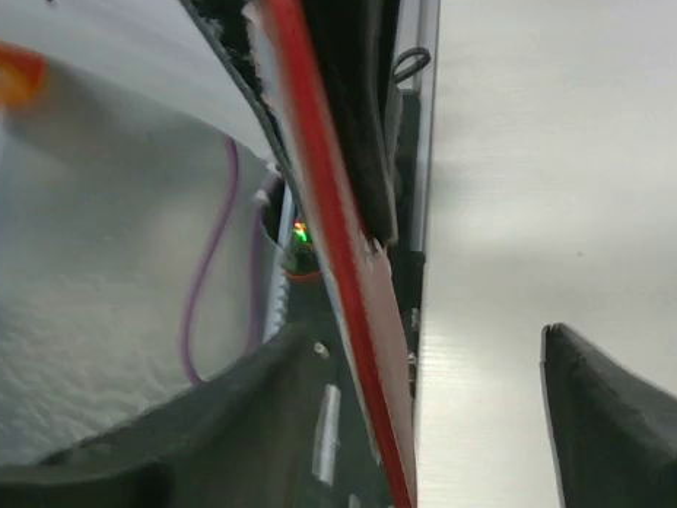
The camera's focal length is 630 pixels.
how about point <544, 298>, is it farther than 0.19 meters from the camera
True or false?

True

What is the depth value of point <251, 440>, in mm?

~101 millimeters

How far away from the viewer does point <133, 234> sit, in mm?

~612 millimeters

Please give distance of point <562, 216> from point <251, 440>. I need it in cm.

~42.2 centimeters

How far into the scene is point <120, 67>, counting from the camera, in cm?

~35.5 centimeters

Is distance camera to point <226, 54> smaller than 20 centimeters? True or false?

True

